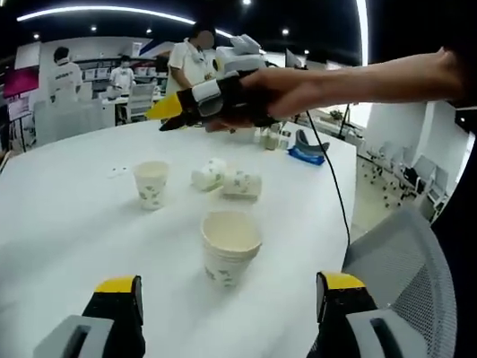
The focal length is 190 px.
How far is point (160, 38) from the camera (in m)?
4.096
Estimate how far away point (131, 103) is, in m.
2.444
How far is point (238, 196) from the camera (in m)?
0.473
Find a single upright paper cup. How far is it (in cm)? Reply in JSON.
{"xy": [151, 184], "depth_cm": 33.9}
